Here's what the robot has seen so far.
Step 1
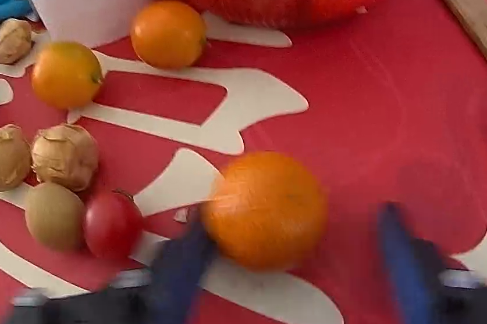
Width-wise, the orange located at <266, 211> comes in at 1.4 in.
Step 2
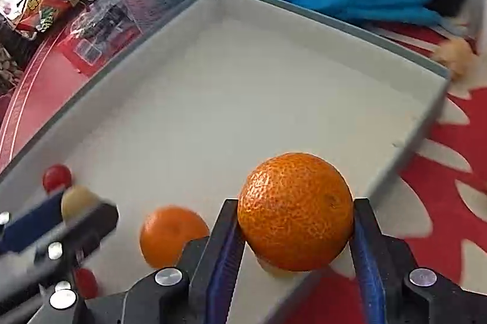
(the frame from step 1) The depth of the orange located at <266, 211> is 3.8 in.
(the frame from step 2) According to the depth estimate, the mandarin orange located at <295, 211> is 3.8 in from the camera.
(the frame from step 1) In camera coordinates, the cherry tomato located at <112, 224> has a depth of 4.1 in.
